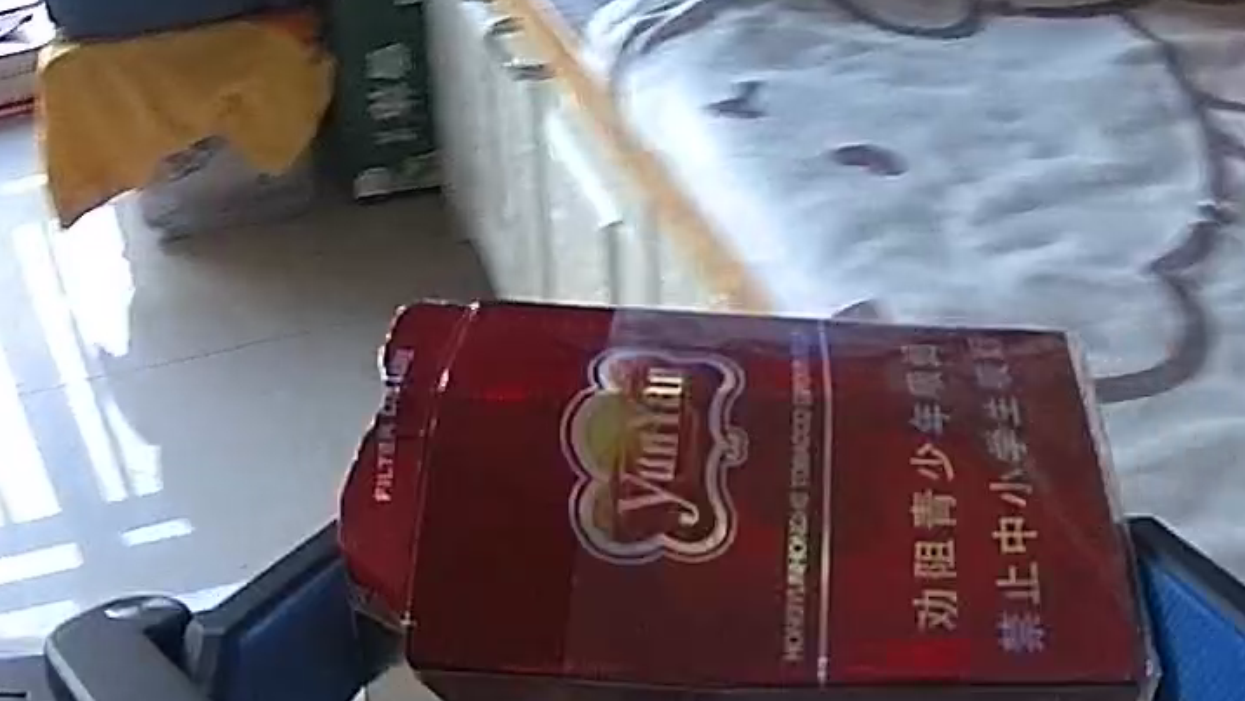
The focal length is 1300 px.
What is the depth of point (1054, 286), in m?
0.453
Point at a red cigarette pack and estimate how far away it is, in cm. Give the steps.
Position in the image: (748, 534)
Endpoints: (339, 533), (1134, 576)
Size in pixels = √((1134 − 339)² + (576 − 533)²) = 796 px
True size ≈ 7.9 cm
Distance = focal length × true size ÷ size in pixels = 1300 × 7.9 ÷ 796 = 12.9 cm
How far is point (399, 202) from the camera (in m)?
1.573
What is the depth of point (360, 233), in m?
1.521
